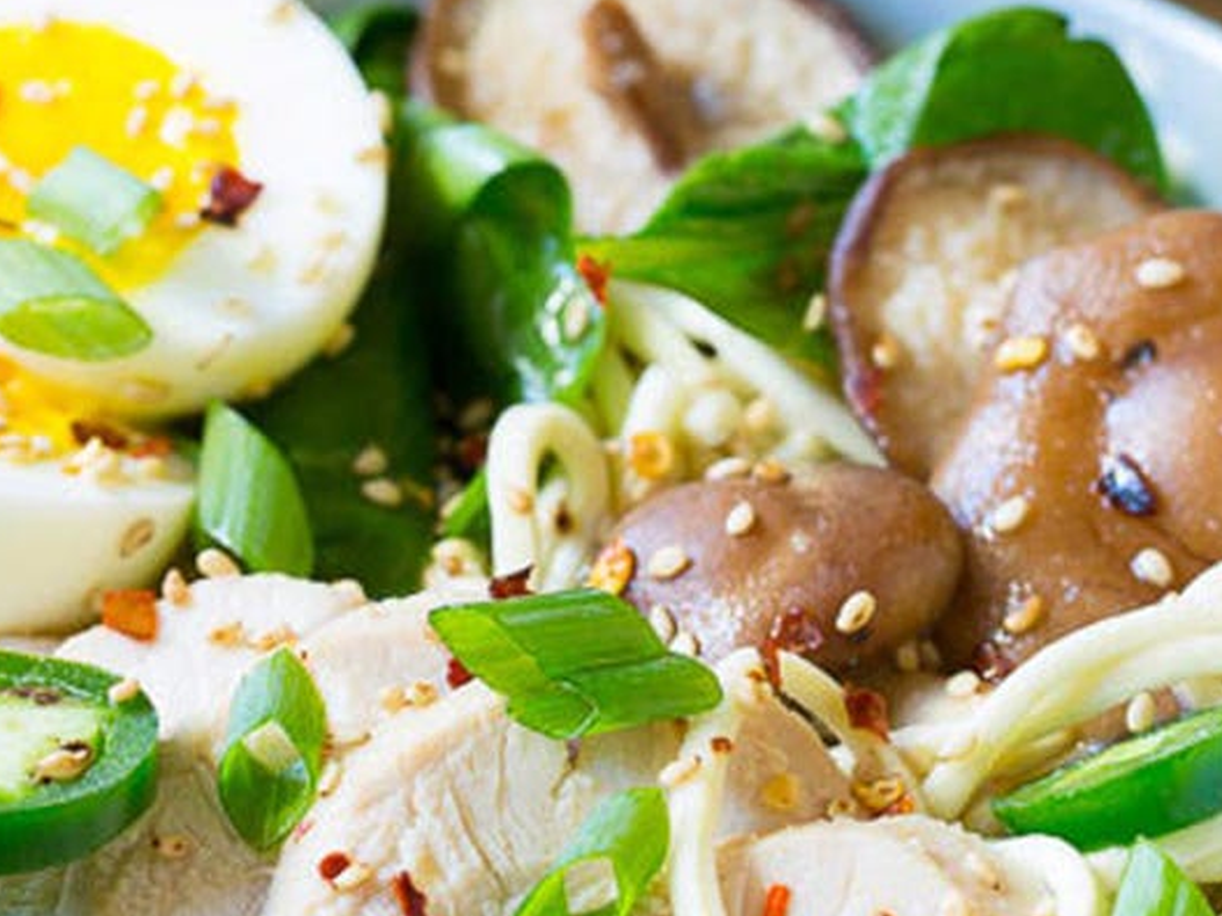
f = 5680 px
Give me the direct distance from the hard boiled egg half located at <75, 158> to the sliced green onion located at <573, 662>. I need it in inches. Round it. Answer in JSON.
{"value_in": 3}
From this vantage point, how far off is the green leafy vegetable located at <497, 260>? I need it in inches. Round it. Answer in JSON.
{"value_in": 18}
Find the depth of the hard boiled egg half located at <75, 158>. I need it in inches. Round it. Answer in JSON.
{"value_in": 18}
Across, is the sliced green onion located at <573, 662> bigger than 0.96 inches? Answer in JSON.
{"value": false}
